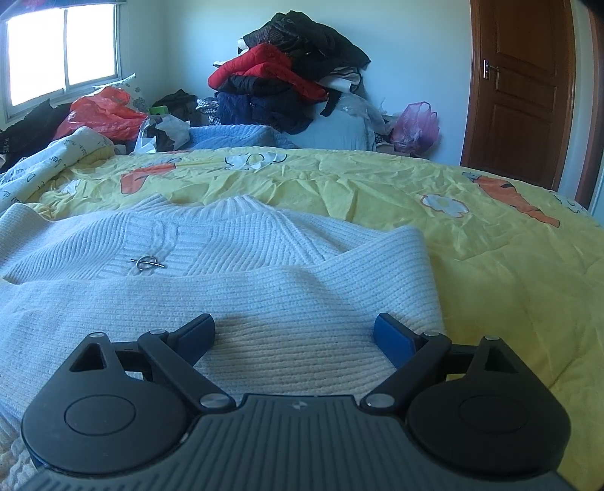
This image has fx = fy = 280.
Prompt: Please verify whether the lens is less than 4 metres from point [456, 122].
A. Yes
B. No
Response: A

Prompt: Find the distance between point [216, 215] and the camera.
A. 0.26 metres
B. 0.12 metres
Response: A

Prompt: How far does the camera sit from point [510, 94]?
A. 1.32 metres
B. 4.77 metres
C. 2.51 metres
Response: A

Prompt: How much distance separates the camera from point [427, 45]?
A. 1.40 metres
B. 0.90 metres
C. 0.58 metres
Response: A

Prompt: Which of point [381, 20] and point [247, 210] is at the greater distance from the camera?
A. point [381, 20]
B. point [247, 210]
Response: A

